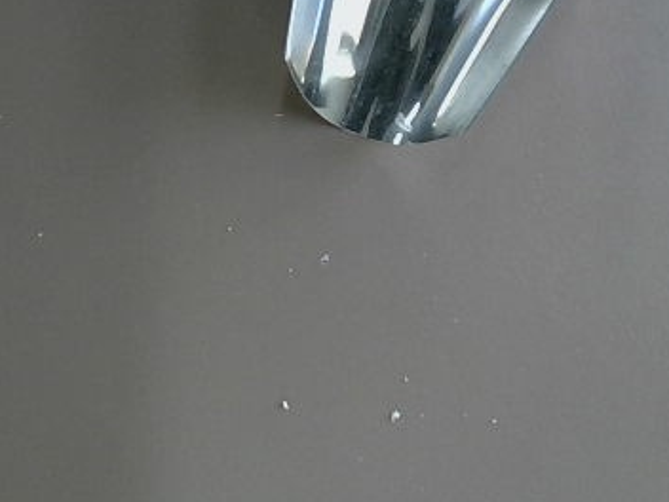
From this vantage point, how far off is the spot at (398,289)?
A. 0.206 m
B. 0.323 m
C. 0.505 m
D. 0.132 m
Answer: B
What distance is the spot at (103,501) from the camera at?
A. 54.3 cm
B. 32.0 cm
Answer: B
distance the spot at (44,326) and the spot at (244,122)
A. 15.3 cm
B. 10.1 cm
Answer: B
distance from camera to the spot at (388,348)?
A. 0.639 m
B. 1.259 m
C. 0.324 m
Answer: C
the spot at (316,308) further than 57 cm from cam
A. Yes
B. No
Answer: B
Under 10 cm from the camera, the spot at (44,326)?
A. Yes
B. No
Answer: B
